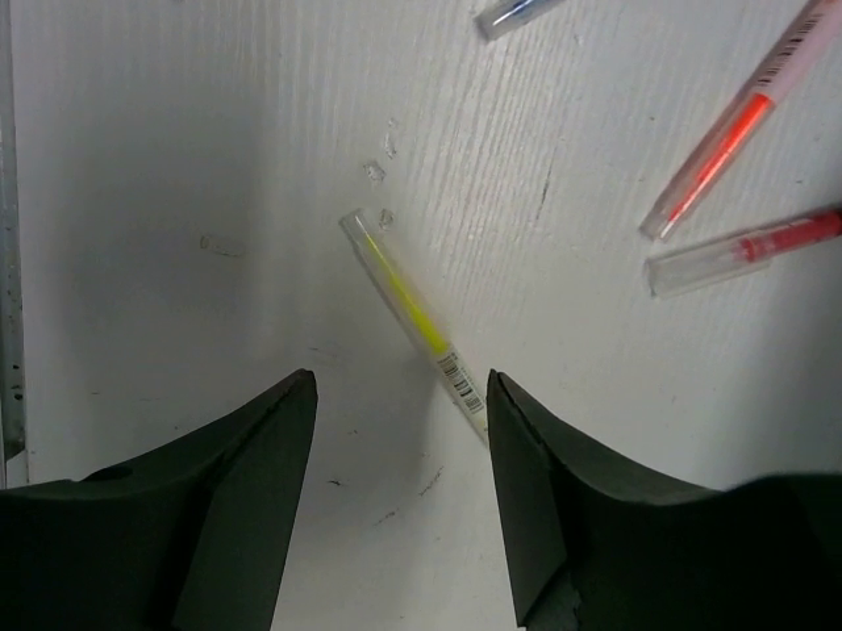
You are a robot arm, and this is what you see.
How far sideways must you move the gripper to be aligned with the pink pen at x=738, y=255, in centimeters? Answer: Right 11.7 centimeters
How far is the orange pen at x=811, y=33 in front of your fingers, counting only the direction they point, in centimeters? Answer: 9.0 centimeters
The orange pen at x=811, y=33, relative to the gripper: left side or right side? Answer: Right
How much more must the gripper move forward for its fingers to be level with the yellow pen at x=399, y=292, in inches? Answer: 1.3 inches
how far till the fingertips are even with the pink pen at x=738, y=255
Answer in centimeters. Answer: 5.1 centimeters
